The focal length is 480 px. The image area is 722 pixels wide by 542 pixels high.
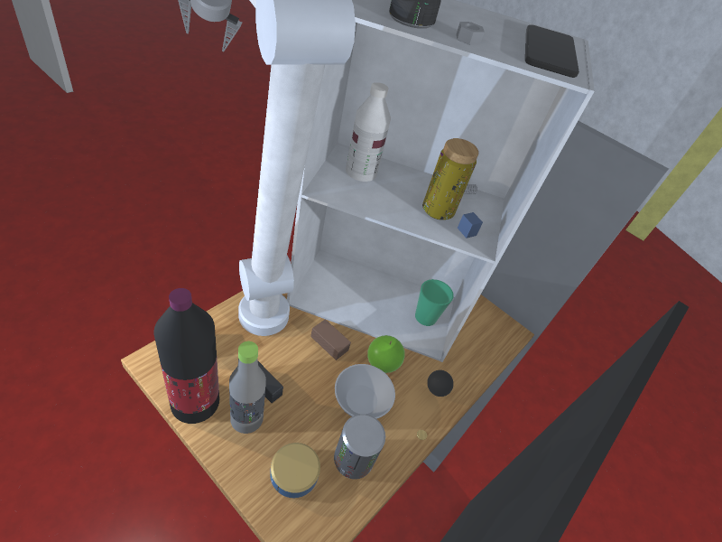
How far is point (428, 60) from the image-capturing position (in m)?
0.834

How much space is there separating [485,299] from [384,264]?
0.909ft

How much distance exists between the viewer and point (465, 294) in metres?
1.037

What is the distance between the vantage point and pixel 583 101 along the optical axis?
2.022ft

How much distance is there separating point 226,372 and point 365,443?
0.330m

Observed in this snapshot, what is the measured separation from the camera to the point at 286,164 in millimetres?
673

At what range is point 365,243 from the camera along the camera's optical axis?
3.817ft

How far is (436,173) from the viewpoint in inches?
32.64

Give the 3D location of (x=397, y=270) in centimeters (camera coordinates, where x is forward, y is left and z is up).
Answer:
(119.3, -9.2, 0.1)

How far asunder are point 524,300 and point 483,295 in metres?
0.115

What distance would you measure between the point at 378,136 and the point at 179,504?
138.5cm

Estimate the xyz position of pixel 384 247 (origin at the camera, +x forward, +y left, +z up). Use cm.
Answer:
(115.6, -5.6, 5.6)

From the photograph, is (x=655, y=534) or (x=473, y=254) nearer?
(x=473, y=254)

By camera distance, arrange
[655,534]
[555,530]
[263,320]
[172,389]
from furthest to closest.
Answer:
[655,534], [263,320], [172,389], [555,530]

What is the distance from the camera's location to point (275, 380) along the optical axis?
0.915 m

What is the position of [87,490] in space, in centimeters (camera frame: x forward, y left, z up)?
(154.3, 88.9, -71.3)

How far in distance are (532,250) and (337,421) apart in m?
0.563

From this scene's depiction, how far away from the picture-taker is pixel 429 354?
1.061m

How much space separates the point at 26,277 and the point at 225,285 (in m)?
0.827

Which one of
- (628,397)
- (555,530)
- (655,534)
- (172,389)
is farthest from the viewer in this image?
(655,534)

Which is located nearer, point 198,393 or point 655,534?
point 198,393

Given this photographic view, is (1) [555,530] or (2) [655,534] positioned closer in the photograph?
(1) [555,530]

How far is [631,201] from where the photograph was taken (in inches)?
34.39
